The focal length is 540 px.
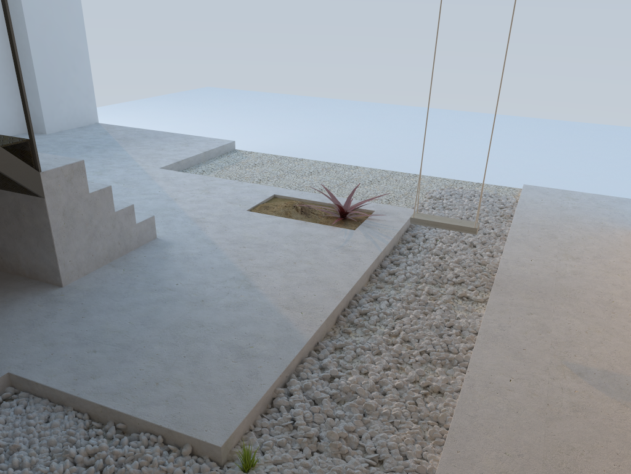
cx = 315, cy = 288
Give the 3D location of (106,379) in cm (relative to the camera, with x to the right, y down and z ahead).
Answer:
(-100, 44, 260)

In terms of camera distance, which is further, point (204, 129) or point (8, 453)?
point (204, 129)

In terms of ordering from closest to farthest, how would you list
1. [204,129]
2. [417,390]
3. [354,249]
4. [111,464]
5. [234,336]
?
1. [111,464]
2. [417,390]
3. [234,336]
4. [354,249]
5. [204,129]

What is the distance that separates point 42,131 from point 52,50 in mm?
1048

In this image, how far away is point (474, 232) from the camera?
12.1ft

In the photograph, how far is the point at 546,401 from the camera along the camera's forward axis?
8.72 ft

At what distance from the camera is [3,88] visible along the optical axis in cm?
690

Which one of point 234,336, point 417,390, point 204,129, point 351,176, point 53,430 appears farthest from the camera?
point 204,129

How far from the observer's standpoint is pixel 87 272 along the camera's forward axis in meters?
3.59

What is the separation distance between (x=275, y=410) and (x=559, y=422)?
52.1 inches

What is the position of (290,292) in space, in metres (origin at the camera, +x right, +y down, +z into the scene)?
(-0.16, 0.03, 3.46)

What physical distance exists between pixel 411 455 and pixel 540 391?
83 cm

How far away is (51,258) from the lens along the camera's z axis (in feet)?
11.0

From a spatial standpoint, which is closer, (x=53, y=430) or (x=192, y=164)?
(x=53, y=430)

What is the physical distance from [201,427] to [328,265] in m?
1.78

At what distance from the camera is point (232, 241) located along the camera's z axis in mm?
4185

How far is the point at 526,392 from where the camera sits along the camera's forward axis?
2.71 m

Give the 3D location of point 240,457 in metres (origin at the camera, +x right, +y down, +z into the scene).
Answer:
(-0.32, 0.72, 2.31)

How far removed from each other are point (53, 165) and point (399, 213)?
285cm

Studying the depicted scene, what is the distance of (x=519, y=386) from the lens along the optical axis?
2760 millimetres

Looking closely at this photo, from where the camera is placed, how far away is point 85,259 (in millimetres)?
3548

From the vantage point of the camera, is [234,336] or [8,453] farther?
[234,336]

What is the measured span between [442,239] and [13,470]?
137 inches
